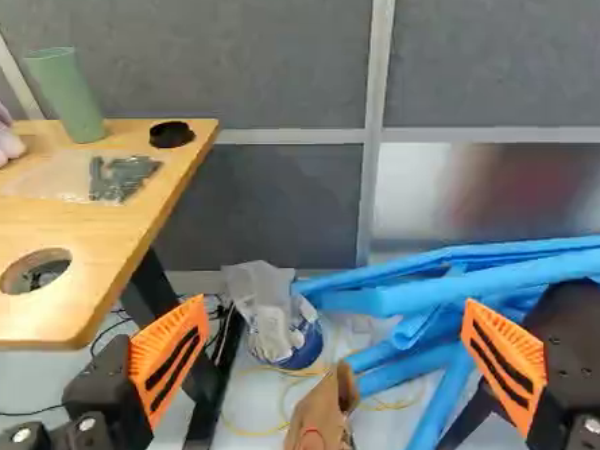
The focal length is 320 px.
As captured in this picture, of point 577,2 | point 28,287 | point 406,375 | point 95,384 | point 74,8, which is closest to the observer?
point 95,384

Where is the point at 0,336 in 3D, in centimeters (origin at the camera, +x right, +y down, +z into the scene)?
(-31.9, 12.0, 36.7)

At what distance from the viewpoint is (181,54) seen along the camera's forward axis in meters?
0.77

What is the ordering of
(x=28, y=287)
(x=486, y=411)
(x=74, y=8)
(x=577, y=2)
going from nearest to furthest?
(x=28, y=287) → (x=486, y=411) → (x=577, y=2) → (x=74, y=8)

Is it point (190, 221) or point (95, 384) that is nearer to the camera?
point (95, 384)

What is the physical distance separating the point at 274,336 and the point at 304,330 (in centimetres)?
11.7

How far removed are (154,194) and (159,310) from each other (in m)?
0.23

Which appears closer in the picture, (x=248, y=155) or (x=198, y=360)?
(x=198, y=360)

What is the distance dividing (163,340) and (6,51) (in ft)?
3.30

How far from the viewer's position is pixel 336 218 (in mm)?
1018

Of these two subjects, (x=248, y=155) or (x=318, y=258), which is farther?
(x=318, y=258)

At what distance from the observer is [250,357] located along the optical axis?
1066 mm

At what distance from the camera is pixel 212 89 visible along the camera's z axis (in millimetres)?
807

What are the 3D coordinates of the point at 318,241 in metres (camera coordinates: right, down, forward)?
(0.064, 0.060, 1.084)

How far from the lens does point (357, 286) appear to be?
1.07 m

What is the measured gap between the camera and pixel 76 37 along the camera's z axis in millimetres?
769

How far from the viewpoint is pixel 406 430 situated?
33.72 inches

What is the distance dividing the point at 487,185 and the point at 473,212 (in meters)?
0.10

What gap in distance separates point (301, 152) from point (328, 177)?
4.10 inches

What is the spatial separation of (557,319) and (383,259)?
58.3cm

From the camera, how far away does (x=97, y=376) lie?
4.87 inches

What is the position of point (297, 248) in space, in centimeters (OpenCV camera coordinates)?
(-0.8, 8.4, 110.6)

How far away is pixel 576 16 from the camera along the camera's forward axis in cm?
64.0
